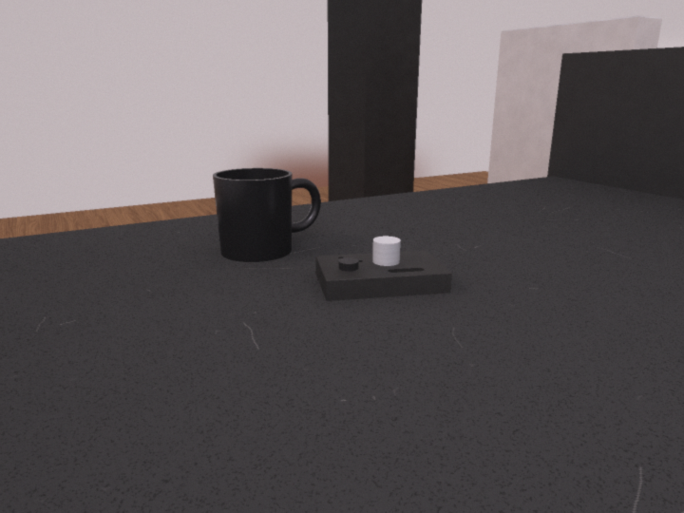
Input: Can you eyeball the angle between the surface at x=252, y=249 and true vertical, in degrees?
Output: 2
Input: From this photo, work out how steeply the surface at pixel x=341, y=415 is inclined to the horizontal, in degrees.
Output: 0
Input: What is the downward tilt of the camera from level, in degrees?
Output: 18
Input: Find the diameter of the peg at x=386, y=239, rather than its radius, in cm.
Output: 2.3
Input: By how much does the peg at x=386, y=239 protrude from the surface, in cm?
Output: 1.9
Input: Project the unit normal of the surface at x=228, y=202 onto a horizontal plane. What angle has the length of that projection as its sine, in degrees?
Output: 88
